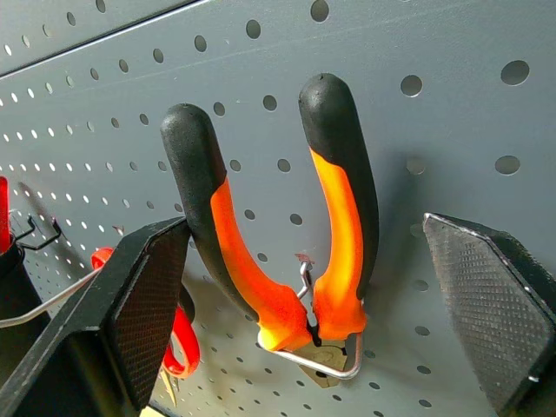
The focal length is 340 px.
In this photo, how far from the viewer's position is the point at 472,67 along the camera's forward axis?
0.089 metres

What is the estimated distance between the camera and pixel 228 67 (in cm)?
12.3

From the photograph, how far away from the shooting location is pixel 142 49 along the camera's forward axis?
0.139 metres

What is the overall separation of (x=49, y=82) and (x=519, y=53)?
208 mm

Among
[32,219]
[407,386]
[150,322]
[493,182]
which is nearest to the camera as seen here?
[150,322]

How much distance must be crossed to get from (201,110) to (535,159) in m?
0.091

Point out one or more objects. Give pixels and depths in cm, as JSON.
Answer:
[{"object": "orange-and-black pliers", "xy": [343, 218], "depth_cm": 9.5}]

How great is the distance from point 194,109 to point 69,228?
23.2 centimetres

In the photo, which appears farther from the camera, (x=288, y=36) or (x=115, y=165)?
(x=115, y=165)

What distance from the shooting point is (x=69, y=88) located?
0.572 ft

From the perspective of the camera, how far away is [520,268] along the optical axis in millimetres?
67

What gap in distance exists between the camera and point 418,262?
0.410 feet

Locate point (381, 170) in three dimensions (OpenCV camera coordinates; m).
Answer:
(0.037, -0.012, 0.115)

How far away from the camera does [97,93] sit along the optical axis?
165 mm

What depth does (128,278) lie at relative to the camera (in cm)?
6.6

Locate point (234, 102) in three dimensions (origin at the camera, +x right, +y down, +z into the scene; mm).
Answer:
(-14, -40, 129)
